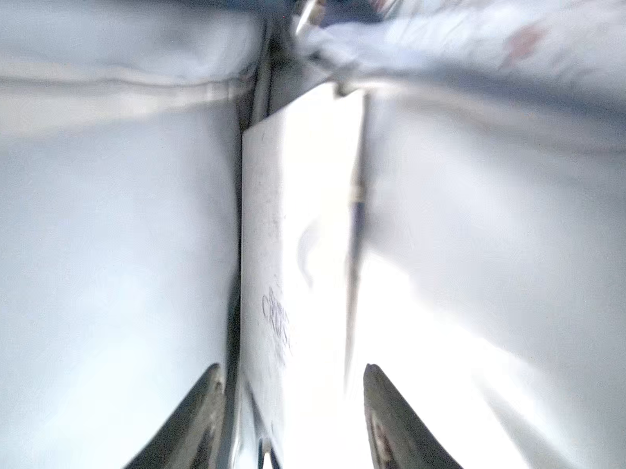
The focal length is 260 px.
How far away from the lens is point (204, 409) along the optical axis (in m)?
0.072

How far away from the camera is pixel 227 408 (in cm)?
27.3

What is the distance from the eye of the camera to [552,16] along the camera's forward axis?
0.241 ft

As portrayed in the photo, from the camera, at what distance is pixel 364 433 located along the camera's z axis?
0.182 meters

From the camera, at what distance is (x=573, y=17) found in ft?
0.234

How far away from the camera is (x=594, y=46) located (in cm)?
7.0

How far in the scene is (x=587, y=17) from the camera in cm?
7.0

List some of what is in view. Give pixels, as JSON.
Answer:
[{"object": "white notebook", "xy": [299, 210]}]
